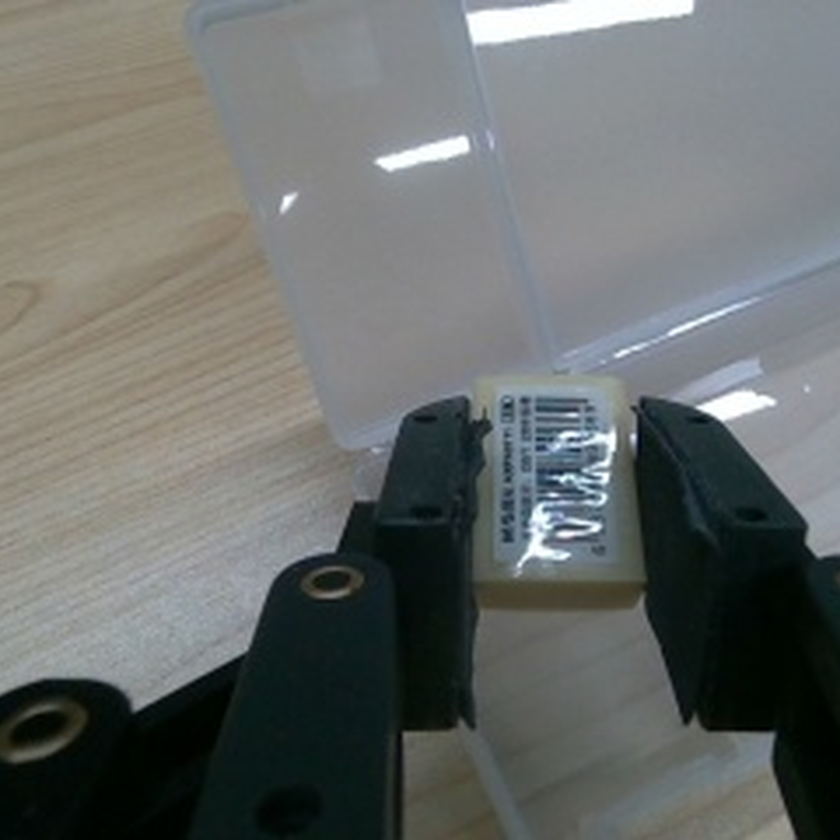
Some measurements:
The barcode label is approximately 0.016 m in width.
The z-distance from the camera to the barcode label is 0.109 m.
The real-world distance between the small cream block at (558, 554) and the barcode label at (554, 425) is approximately 0.022 m.
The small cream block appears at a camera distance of 0.094 m.
